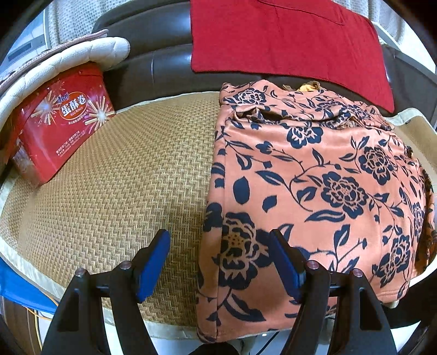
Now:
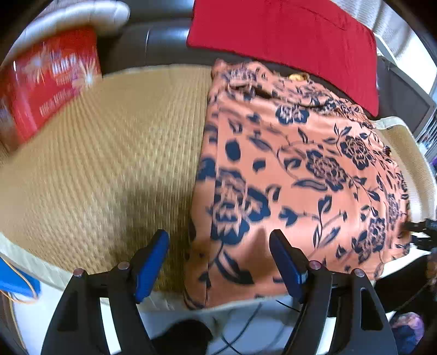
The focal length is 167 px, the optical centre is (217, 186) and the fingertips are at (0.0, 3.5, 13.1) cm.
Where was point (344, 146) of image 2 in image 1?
[363, 161]
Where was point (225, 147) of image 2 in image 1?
[233, 187]
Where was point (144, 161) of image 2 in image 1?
[154, 211]
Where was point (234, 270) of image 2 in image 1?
[244, 310]
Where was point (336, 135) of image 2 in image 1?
[354, 149]
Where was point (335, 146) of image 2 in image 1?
[353, 163]
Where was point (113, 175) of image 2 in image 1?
[126, 223]
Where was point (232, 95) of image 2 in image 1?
[239, 124]
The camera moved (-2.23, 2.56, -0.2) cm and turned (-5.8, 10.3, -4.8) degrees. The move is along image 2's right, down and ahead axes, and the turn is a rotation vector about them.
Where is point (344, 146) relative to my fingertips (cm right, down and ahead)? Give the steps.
Match in image 1: (363, 161)
Lens distortion: too large to triangulate
Estimated depth ≈ 21.6 cm
Right of the camera ≈ 21.5 cm
Down from the camera ≈ -6.7 cm
Offset = (right, down, depth) - fingertips = (21.5, -6.7, 21.6) - (0.0, 3.5, 13.1) = (21.5, -10.2, 8.5) cm
Between the fingers? no
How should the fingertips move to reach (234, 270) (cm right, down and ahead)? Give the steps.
Match in image 1: (244, 310)
Lens distortion: large, but it mostly cancels out here
Without the rotation = (244, 310) rotated by (5.8, -10.3, 4.8) degrees = (204, 285)
Disparity in x = 204 - 234 = -30 px
Pixels from centre = 204 - 217 = -13 px
Depth = (focal length · move right - pixels from centre · move ahead) / disparity = (167 · (-2.23) - (-13) · (-0.2)) / (-30) = (-372.41 - 2.6) / (-30) = -375.01 / (-30) = 12.5 cm
Right of the camera ≈ 1.4 cm
Down from the camera ≈ 7.0 cm
Offset = (right, down, depth) - fingertips = (1.4, 7.0, 12.5) - (0.0, 3.5, 13.1) = (1.4, 3.5, -0.6) cm
Between the fingers? no
